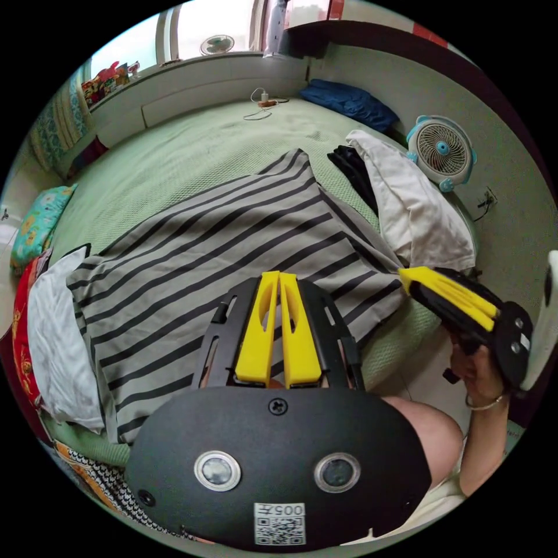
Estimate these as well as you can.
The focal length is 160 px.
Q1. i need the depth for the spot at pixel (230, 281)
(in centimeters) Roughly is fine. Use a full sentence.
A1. Along the camera's viewing axis, the spot at pixel (230, 281) is 26cm out.

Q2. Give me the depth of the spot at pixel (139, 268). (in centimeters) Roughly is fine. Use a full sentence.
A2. The distance from the camera to the spot at pixel (139, 268) is 24cm.

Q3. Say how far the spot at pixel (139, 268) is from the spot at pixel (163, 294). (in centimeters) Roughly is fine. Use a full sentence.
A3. The direct distance between the spot at pixel (139, 268) and the spot at pixel (163, 294) works out to 9cm.

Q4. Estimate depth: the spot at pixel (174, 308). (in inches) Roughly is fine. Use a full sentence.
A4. Looking through the camera, the spot at pixel (174, 308) is about 9in away.

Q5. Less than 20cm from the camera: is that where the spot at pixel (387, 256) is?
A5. No.

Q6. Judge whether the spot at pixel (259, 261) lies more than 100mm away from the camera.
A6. Yes.

